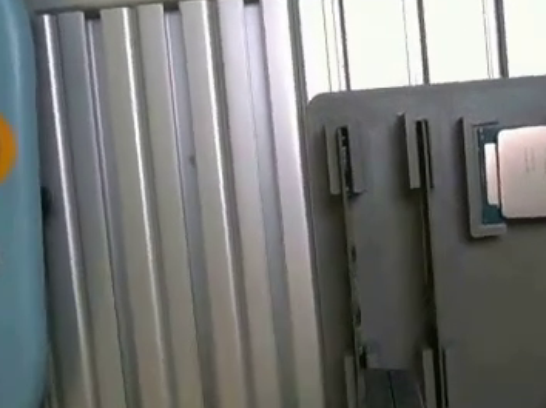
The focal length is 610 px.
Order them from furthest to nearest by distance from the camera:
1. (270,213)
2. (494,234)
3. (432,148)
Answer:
(270,213), (494,234), (432,148)

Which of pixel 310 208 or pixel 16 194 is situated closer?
pixel 16 194

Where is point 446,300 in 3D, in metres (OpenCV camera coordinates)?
(0.086, 0.048, 0.292)

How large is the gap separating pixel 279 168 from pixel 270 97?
36 mm

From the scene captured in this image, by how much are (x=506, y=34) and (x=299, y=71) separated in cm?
10.4

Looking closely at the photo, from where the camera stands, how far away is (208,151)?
1.020 ft

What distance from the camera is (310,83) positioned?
0.996ft

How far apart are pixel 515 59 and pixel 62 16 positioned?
0.227m

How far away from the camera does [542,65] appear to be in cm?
29.1

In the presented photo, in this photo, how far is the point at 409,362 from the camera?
0.294 metres

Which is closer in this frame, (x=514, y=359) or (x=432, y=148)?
(x=432, y=148)

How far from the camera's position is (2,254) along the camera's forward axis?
0.281 meters

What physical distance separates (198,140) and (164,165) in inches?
0.84

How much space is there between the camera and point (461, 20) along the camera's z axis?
11.63 inches

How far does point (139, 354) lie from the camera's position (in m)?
0.316

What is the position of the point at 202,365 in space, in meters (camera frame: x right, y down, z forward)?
(-0.035, 0.083, 0.313)

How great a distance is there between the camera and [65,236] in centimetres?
31.9
